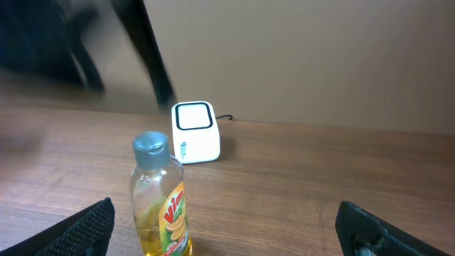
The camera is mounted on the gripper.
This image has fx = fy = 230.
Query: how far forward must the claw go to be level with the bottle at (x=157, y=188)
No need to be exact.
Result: about 4 in
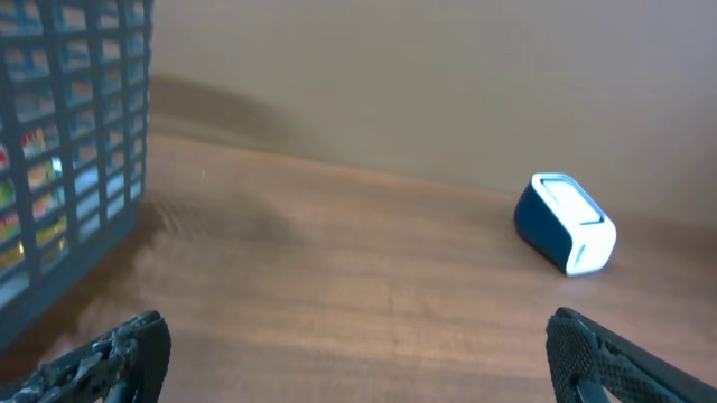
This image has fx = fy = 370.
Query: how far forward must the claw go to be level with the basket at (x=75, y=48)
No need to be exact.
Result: about 7 in
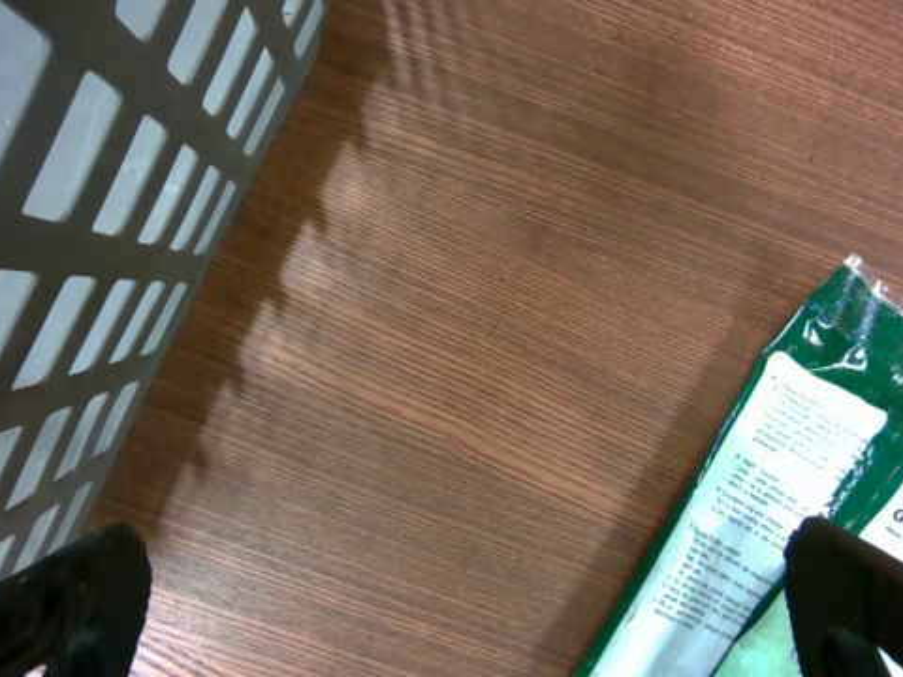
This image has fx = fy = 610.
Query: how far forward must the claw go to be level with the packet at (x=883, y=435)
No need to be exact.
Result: about 5 in
